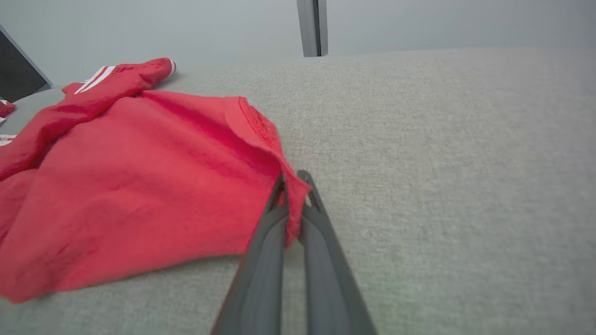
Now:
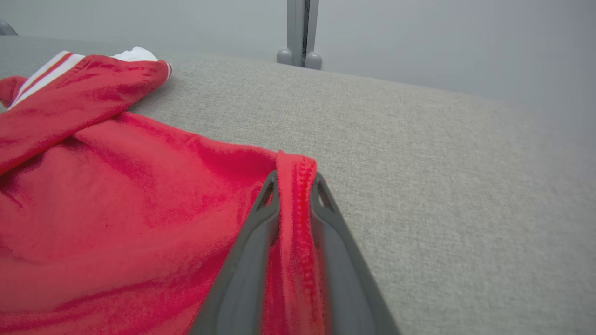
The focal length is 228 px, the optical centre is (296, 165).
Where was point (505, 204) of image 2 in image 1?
[545, 106]
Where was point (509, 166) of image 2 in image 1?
[539, 82]
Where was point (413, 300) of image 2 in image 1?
[486, 176]
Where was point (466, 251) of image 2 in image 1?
[521, 139]
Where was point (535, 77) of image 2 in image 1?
[545, 32]
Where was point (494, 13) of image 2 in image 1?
out of view
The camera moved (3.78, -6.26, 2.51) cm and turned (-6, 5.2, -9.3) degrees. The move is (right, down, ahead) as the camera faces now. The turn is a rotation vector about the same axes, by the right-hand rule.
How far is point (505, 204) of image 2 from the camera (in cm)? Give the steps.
In image 1: (545, 106)
Lens distortion: too large to triangulate
Depth ≈ 15.9 cm
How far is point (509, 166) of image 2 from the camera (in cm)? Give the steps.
In image 1: (539, 82)
Lens distortion: too large to triangulate
Depth ≈ 18.3 cm
